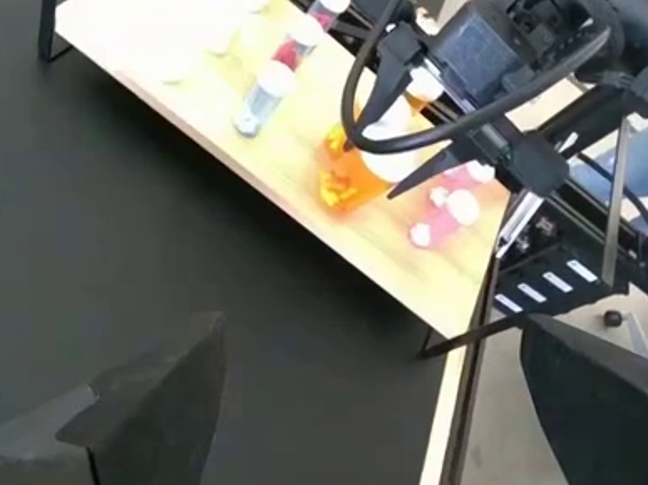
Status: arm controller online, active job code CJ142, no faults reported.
Tell me the distance from the viewpoint to the amber medicine bottle near <349, 171>. Round it. Reply in plain English. Answer: The camera sees the amber medicine bottle near <349, 171> at a depth of 42 centimeters.
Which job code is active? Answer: CJ142
How far off is the point at <454, 296> from whoever took this picture? Round it. Reply in plain English. Answer: The z-distance from the camera to the point at <454, 296> is 46 centimeters.
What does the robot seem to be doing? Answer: Probably picking up an orange bottle
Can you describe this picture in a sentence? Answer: A black robot arm reaches over a light wooden shelf holding an orange bottle and several small containers with white caps, with dark gripper fingers in the foreground.
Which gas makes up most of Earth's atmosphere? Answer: Nitrogen
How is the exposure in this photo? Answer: The top of the wooden surface is overexposed, with parts washed out to white.
